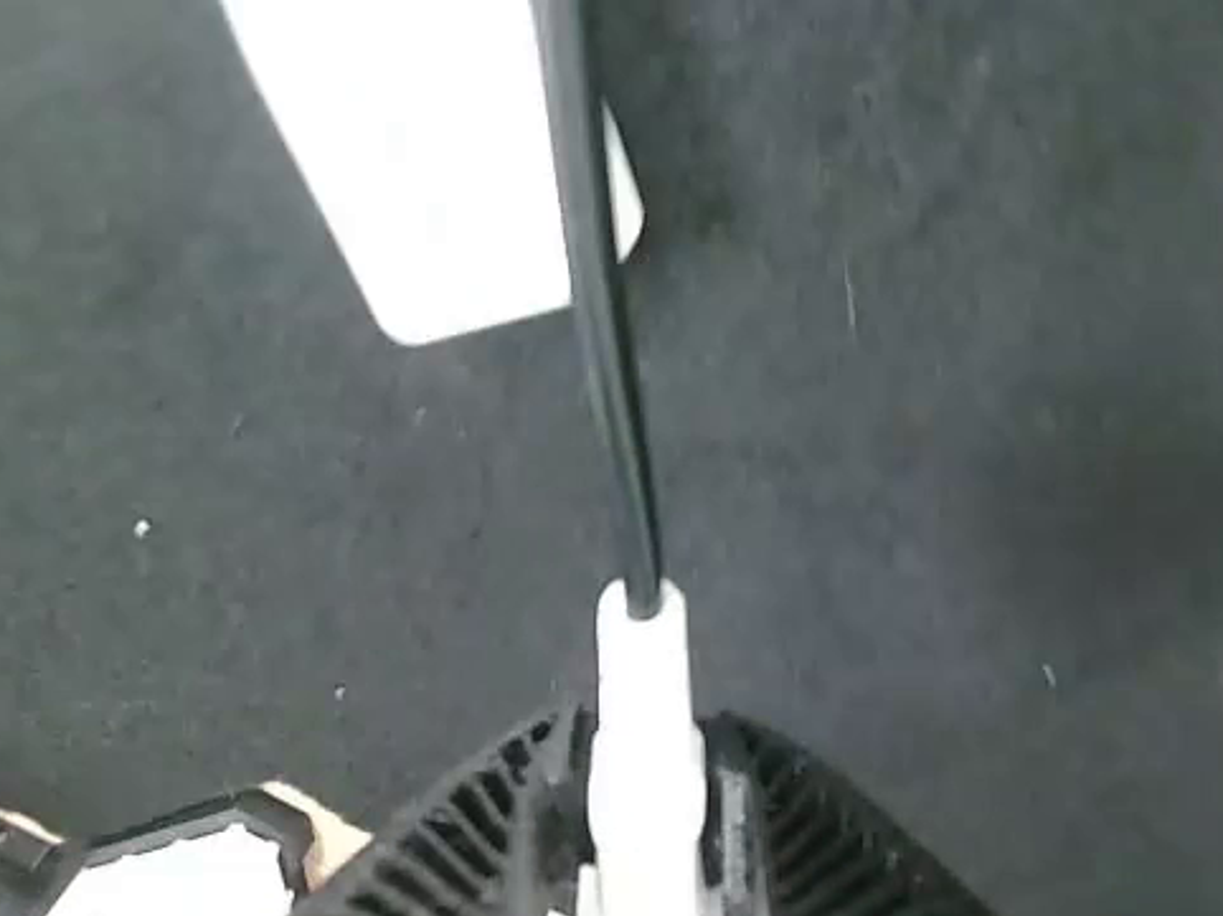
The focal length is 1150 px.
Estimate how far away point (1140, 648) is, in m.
0.169
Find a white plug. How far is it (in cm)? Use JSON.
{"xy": [648, 780], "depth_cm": 12.0}
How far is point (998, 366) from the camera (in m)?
0.148
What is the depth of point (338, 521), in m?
0.179
